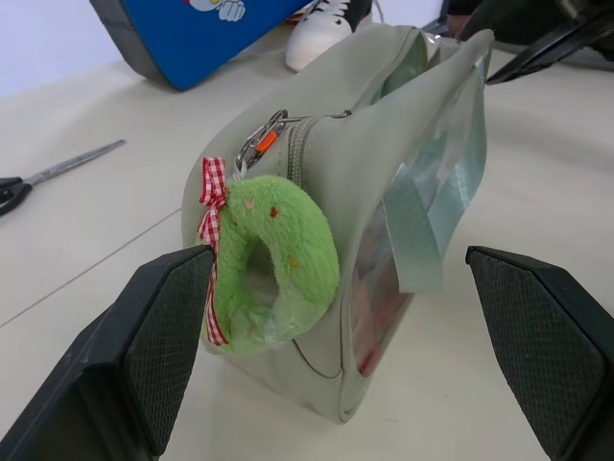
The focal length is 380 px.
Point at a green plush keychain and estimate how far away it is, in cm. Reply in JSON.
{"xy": [267, 210], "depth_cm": 11.6}
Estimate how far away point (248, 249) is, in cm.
13.0
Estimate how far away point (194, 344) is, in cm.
8.6
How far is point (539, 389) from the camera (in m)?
0.072
